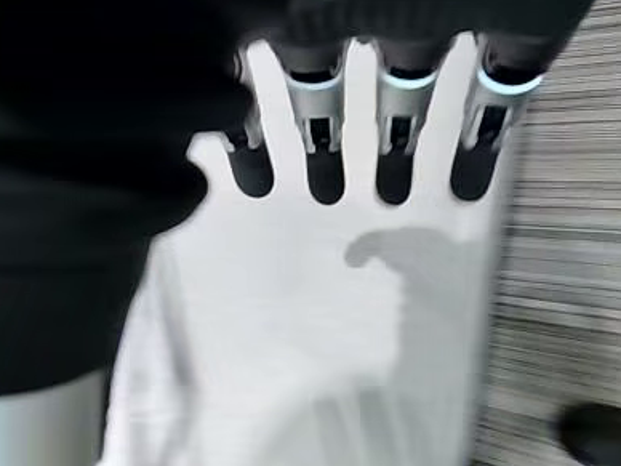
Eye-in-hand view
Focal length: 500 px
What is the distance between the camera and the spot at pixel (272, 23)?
6.9 cm
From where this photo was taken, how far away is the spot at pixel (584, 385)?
48.3 cm
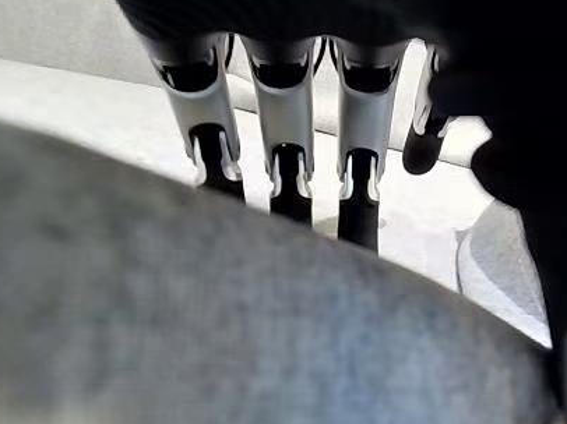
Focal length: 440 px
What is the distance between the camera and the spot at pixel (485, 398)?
7.9 cm
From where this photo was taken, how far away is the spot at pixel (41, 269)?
6.8 cm
